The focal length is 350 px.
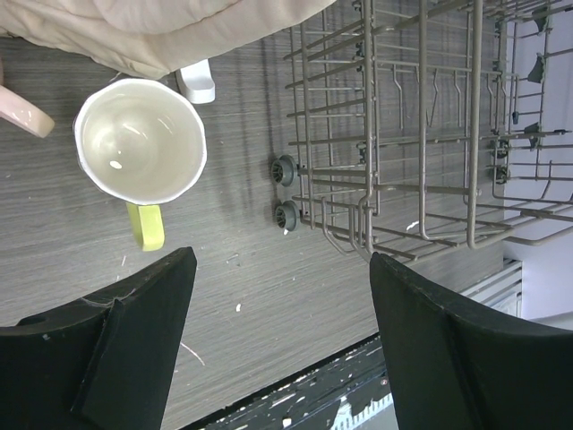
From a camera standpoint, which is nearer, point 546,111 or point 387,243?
point 387,243

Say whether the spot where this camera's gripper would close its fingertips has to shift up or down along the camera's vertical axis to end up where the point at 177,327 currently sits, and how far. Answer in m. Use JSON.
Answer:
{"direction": "down", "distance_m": 0.024}

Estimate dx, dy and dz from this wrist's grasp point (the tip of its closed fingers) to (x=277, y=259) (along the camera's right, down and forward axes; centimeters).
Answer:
(-0.9, 3.5, 27.6)

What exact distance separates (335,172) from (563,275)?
606 millimetres

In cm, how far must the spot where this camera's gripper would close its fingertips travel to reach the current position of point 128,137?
23.3

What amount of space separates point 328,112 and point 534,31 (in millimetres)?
485

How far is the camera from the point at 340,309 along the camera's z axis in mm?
489

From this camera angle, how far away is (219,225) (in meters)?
0.381

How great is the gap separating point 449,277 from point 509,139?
0.277 metres

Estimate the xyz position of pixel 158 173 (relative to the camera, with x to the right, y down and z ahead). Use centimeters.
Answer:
(-10.7, -3.6, 29.2)

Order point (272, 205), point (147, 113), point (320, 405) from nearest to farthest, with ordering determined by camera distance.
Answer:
point (147, 113), point (272, 205), point (320, 405)

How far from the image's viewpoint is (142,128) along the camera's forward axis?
30.9 cm

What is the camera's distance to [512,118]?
650mm

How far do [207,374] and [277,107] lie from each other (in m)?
0.315

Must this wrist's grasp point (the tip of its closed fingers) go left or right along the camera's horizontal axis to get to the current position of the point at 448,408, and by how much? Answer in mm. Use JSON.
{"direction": "right", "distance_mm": 39}

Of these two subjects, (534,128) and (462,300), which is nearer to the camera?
(462,300)

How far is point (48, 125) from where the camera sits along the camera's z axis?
9.19 inches

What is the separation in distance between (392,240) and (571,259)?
440 mm

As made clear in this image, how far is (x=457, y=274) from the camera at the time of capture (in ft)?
2.087

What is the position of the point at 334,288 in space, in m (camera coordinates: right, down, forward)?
(0.066, 0.099, 0.479)

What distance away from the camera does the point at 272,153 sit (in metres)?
0.406

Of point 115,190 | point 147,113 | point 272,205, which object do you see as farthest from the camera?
point 272,205

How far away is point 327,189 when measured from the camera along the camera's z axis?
0.452 metres

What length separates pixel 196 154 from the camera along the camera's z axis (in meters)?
0.254

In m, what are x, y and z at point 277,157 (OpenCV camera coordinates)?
(-0.011, -0.069, 0.410)

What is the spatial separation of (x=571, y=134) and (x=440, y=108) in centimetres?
29.0
